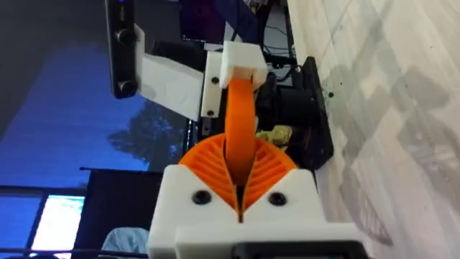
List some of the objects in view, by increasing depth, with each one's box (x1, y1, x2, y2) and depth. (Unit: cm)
- computer monitor: [179, 0, 226, 44]; 196.1 cm
- computer monitor: [32, 195, 85, 259]; 209.4 cm

